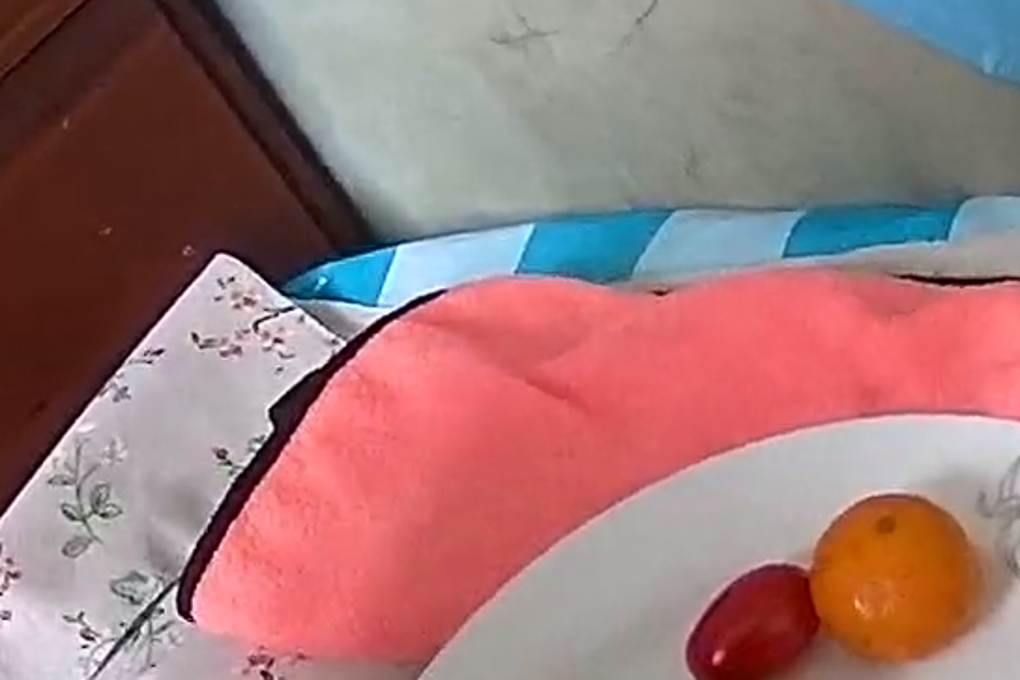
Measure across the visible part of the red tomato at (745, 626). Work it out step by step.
Real size ≈ 2.6 cm
Opposite edges: (687, 638), (815, 613)
Apparent size = sqrt((815 - 687)^2 + (638 - 613)^2) = 130 px
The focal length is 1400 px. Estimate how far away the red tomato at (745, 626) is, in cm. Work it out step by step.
Distance = focal length * real size / apparent size = 1400 * 2.6 / 130 = 28.0 cm
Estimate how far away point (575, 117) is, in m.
0.458
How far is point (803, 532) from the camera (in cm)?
30.1
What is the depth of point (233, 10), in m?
0.508
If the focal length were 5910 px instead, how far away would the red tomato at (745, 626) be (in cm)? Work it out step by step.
Distance = focal length * real size / apparent size = 5910 * 2.6 / 130 = 118.2 cm
